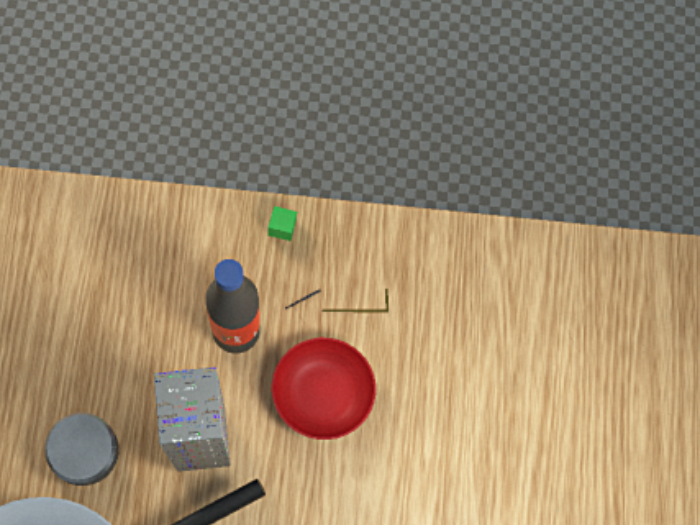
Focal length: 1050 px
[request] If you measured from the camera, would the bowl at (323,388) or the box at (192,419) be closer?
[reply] the box
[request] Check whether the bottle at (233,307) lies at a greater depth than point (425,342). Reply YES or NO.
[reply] NO
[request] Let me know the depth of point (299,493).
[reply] roughly 1.24 metres
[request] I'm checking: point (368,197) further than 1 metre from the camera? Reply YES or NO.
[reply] YES
